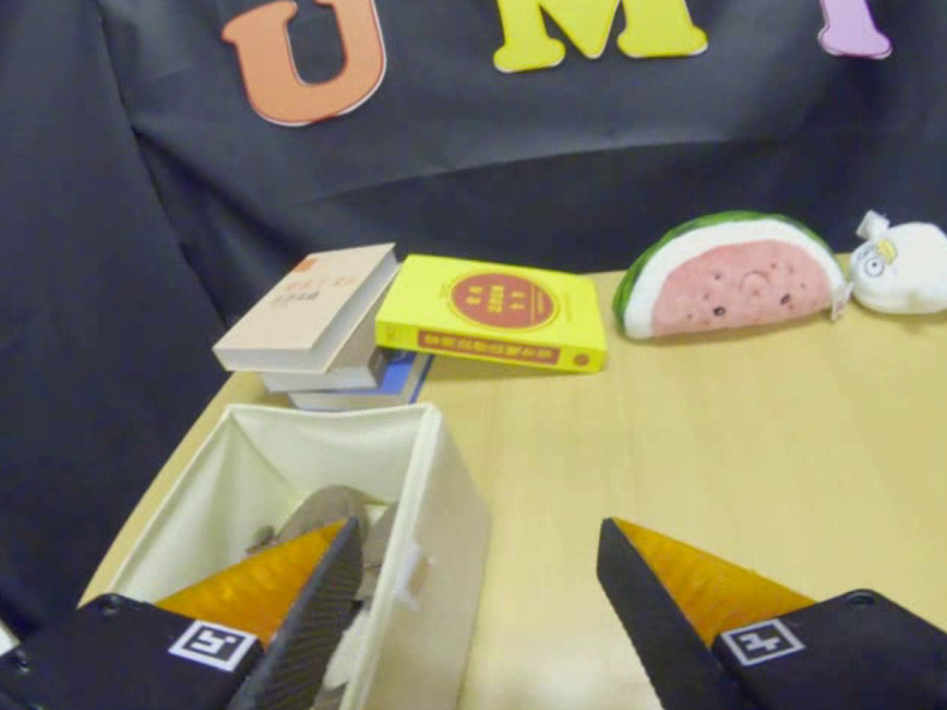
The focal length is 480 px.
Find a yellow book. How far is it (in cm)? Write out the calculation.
Pixel: (493, 314)
Endpoints: (386, 298), (604, 327)
Apparent size = sqrt((604 - 386)^2 + (327 - 298)^2) = 220 px
Real size: about 27.2 cm
Depth = focal length * real size / apparent size = 480 * 27.2 / 220 = 59.3 cm
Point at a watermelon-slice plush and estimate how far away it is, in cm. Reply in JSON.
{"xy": [732, 277], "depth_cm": 51.8}
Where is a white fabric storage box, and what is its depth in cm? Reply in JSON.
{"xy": [436, 553], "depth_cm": 26.5}
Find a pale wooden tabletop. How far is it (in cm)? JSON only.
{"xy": [808, 447], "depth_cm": 38.8}
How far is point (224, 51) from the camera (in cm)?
68.4
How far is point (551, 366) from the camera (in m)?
0.568
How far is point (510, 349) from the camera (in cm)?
55.8
